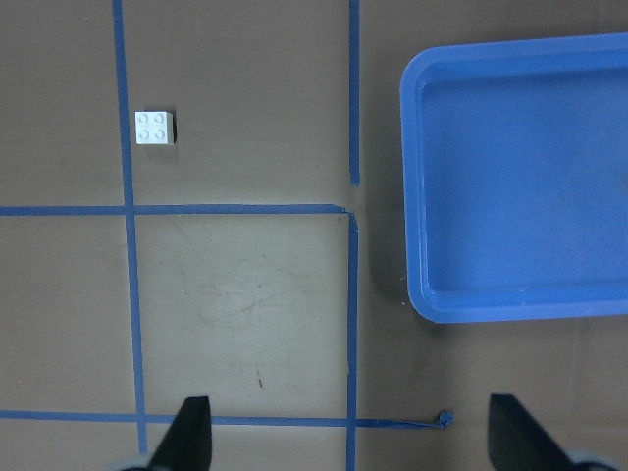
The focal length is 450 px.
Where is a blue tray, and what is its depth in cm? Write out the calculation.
Position in the image: (515, 127)
Opposite edges: (513, 41), (523, 318)
Apparent size = √((523 − 513)² + (318 − 41)²) = 277 px
True size ≈ 26.3 cm
Depth = focal length × true size ÷ apparent size = 450 × 26.3 ÷ 277 = 42.7 cm
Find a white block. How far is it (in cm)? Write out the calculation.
Position in the image: (153, 125)
Opposite edges: (135, 128), (172, 128)
Apparent size = 172 − 135 = 37 px
True size ≈ 3.7 cm
Depth = focal length × true size ÷ apparent size = 450 × 3.7 ÷ 37 = 45.0 cm
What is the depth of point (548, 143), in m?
0.458
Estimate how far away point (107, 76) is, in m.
0.472
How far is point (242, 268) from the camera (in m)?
0.493
